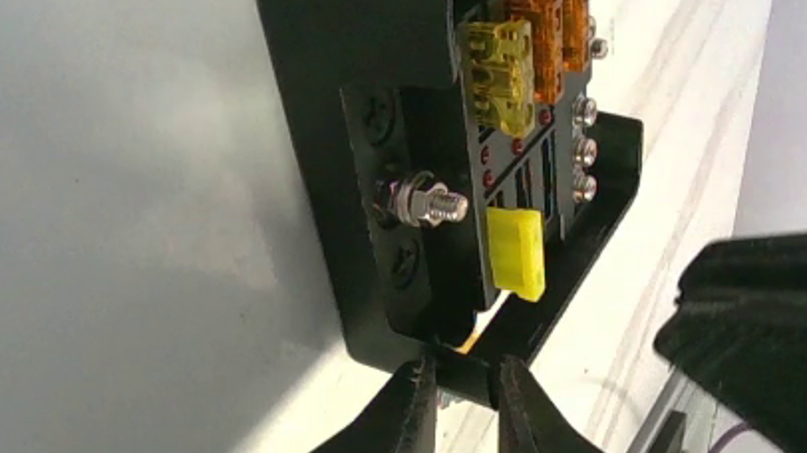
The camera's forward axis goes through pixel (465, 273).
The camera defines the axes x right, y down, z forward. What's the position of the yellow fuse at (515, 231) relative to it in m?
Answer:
(0.009, -0.008, 0.144)
